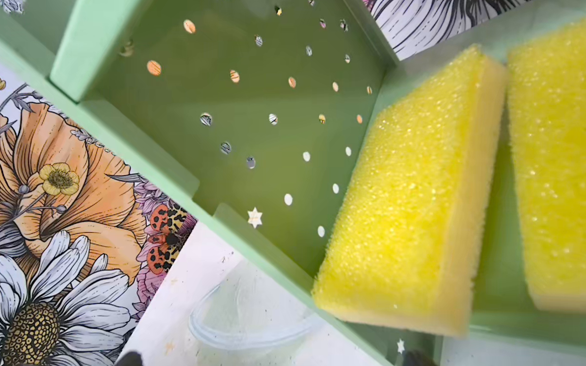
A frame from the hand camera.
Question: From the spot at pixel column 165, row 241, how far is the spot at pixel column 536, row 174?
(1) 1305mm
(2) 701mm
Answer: 2

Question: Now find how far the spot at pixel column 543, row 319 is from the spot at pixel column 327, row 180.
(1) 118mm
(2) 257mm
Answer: 1

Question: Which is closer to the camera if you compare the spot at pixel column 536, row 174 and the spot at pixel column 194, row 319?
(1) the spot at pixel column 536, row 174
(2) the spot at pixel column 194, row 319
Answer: 1

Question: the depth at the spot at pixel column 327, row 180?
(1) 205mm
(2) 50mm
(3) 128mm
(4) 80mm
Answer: 1

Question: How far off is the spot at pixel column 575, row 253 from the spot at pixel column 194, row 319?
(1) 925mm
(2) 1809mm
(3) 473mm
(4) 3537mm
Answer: 3

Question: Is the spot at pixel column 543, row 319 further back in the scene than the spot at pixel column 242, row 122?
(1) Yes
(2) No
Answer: 2

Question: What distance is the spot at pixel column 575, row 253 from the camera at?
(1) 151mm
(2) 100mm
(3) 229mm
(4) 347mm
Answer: 2

